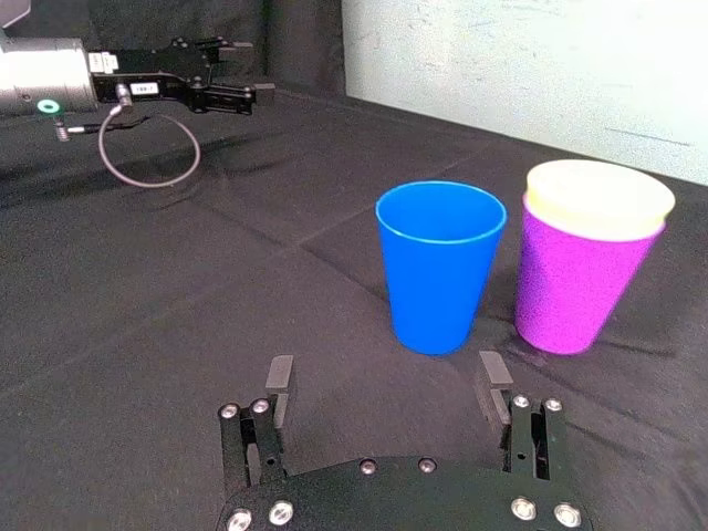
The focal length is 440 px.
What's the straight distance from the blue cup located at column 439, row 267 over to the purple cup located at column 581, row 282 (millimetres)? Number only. 69
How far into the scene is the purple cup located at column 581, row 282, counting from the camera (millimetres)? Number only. 206
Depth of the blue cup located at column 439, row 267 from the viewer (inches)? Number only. 7.9
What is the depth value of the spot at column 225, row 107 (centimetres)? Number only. 39.2
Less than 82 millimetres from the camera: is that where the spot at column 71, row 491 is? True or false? false
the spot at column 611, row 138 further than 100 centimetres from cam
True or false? false
